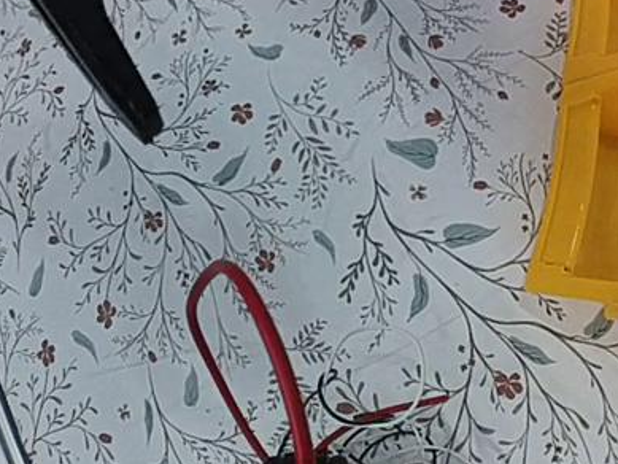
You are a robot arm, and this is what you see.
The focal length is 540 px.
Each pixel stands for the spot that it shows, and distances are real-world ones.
If I drew a straight line from point (490,282) to point (46,235), how long would it be?
Somewhere around 0.320 meters.
Determine whether point (490,282) is positioned farther from the camera than point (118,302). True or false?
False
From the camera's viewpoint, is point (46,235) closer in than point (256,353)? True or false?
False
How much distance separates the camera from point (375,240)?
Roughly 0.321 meters.
Depth reading at point (132,229)?
Point (132,229) sits about 0.366 meters away.
